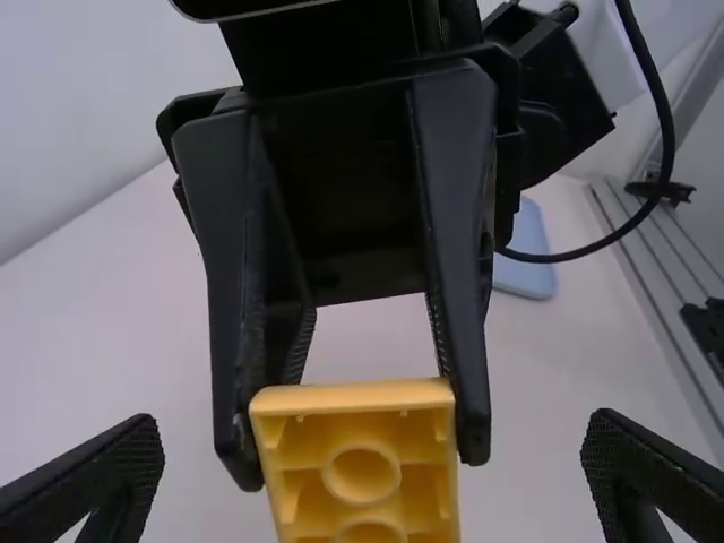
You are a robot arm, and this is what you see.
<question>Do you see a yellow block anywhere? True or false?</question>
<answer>true</answer>
